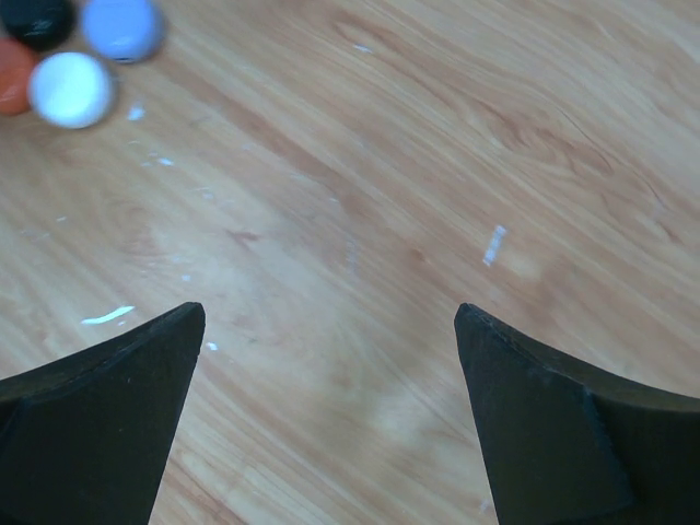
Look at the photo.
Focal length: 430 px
Along the gripper's forward direction, how far do the fingertips have left to the black puck (millimeters)? Number only. 216
I need to center on the black puck. Shift left or right? left
